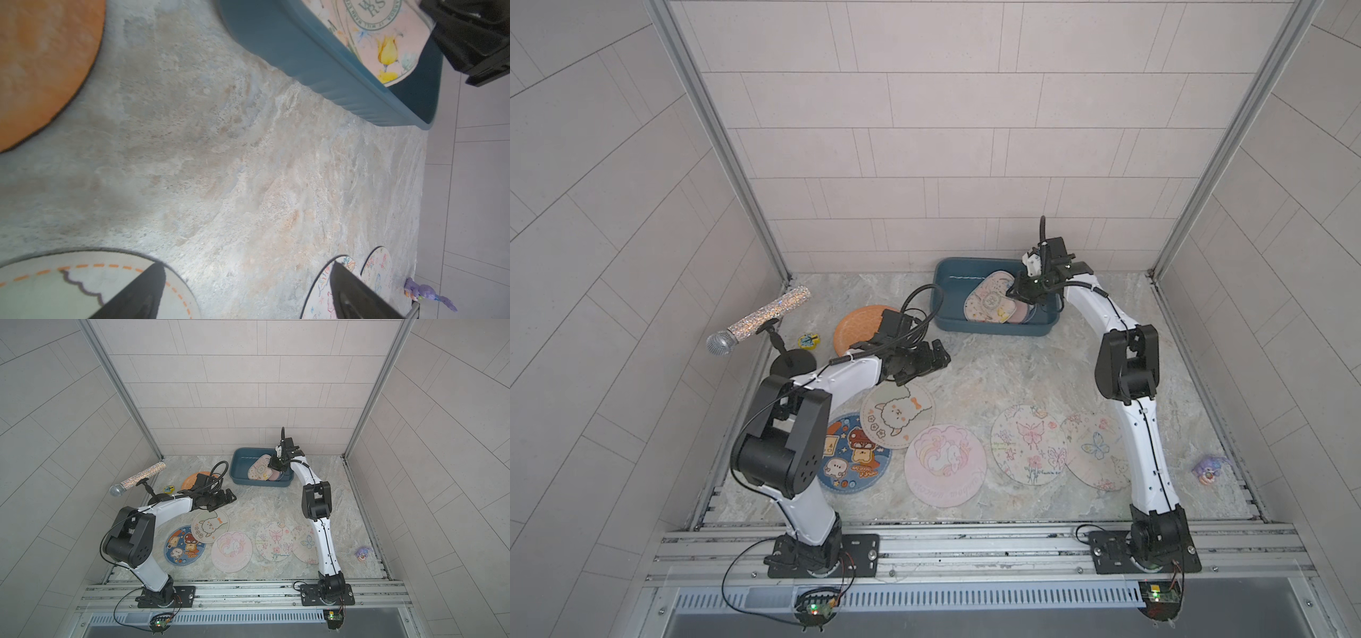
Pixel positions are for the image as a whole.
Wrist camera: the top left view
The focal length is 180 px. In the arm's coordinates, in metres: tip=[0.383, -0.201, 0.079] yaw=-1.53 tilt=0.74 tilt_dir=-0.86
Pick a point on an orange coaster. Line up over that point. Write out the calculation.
Orange coaster: pixel (41, 69)
Spot straight below the gripper: (204, 227)
Gap right in the image: about -0.086 m
Gap up in the image: about 0.097 m
Image right, in the arm's axes = (cos(yaw), sin(yaw)) = (cos(-1.53), sin(-1.53)) = (0.041, -0.999)
Image up, in the arm's axes = (-sin(yaw), cos(yaw)) = (0.999, 0.041)
Move = gap right * image right + gap up * image up = -0.086 * (0.041, -0.999) + 0.097 * (0.999, 0.041) = (0.093, 0.090) m
Target = tip + move = (0.383, -0.201) + (0.093, 0.090) = (0.476, -0.111) m
Distance to move = sqrt(0.093^2 + 0.090^2) = 0.129 m
Lined up to begin with (within 0.02 m)? 0.129 >= 0.02, so no
